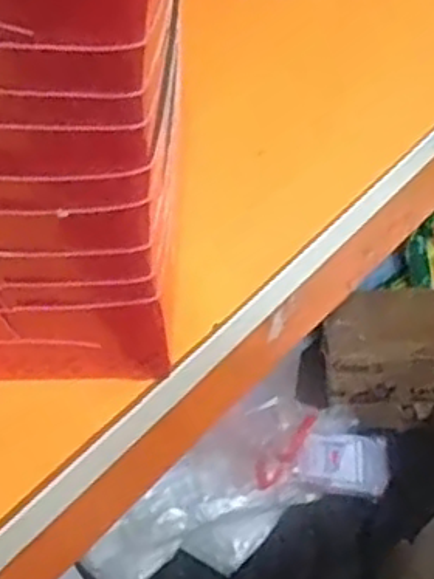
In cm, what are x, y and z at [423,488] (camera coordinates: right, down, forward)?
(25.8, 24.8, 107.8)

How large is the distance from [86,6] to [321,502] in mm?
893

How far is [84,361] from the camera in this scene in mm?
386

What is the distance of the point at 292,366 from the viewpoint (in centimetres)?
105.1

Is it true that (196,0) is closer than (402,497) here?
Yes

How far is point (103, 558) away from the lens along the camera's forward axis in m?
0.98

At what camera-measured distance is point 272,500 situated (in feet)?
3.39

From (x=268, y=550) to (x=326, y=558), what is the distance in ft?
0.25

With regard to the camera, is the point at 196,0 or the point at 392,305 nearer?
the point at 196,0

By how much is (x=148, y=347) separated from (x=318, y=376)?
2.326 feet

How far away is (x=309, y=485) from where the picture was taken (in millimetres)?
1047

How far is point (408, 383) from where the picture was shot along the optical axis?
1.06 m

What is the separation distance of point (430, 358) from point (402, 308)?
0.265 ft

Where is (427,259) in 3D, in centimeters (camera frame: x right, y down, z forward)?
(25.3, -3.5, 107.5)

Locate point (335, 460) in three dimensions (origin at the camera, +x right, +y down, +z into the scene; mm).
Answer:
(144, 208, 1060)

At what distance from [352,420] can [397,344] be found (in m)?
0.13

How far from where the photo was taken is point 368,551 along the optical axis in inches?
41.59

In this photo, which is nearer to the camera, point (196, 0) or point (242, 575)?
point (196, 0)

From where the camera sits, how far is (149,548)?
3.300 ft

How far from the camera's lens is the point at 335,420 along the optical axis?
1094 mm

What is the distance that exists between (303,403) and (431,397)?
0.513ft
